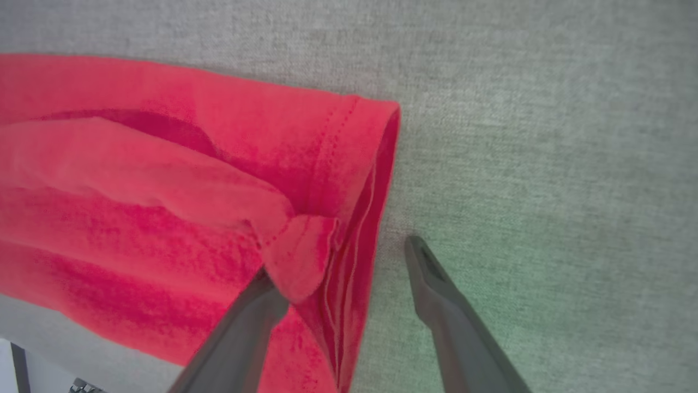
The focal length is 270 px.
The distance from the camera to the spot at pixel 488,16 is 8.5 centimetres.
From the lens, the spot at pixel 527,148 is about 8.7 centimetres away.
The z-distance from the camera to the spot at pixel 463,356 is 6.2 centimetres.
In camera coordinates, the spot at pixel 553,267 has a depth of 8.9 centimetres.
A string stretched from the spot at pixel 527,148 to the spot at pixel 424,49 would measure 4.6 centimetres.
